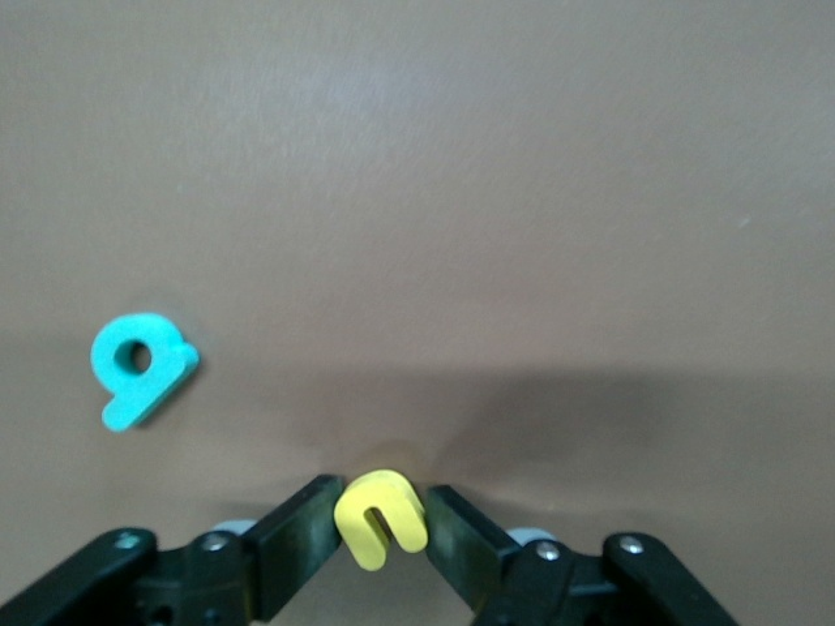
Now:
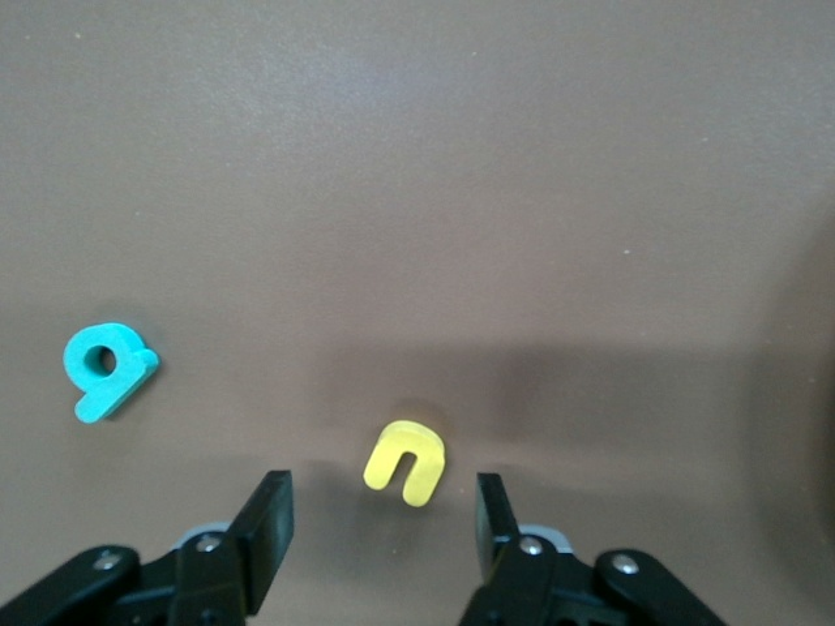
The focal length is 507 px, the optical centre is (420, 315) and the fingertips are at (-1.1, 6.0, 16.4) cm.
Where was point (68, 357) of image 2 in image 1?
[96, 354]
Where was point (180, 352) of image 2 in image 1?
[223, 348]
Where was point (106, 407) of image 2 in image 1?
[137, 412]
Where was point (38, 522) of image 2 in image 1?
[54, 548]
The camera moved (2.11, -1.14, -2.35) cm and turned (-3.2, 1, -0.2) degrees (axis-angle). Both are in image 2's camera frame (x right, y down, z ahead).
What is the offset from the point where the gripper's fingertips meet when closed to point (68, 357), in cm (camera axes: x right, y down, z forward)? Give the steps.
Match in image 1: (96, 354)
Lens distortion: small
Without the rotation = (96, 354) rotated by (3.2, -1, 0.2) degrees = (84, 325)
Disparity in y = 325 - 357 = -32 px
Pixels from centre = 325 - 315 = 10 px
Depth = (focal length * move down - pixels from centre * move ahead) / disparity = (507 * (-1.14) - 10 * (-2.35)) / (-32) = (-577.98 - (-23.5)) / (-32) = -554.48 / (-32) = 17.3 cm
Right of the camera: about -12.2 cm
Down from the camera: about 1.5 cm
Offset = (right, down, depth) - fingertips = (-12.2, 1.5, 17.3) - (-1.1, 6.0, 16.4) = (-11.1, -4.5, 0.9) cm
Between the fingers? no
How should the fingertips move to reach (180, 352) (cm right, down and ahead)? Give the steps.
Match in image 1: (223, 348)
Lens distortion: small
Without the rotation = (223, 348) rotated by (3.2, -1, 0.2) degrees = (213, 319)
Disparity in x = 213 - 180 = 33 px
Pixels from centre = 213 - 420 = -207 px
Depth = (focal length * move right - pixels from centre * move ahead) / disparity = (507 * 2.11 - (-207) * (-2.35)) / 33 = (1069.77 - 486.45) / 33 = 583.32 / 33 = 17.7 cm
Right of the camera = (x - centre x) * depth / focal length = (180 - 420) * 17.7 / 507 = -8.4 cm
Down from the camera = (y - centre y) * depth / focal length = (352 - 315) * 17.7 / 507 = 1.3 cm
Offset = (right, down, depth) - fingertips = (-8.4, 1.3, 17.7) - (-1.1, 6.0, 16.4) = (-7.3, -4.7, 1.3) cm
Between the fingers? no
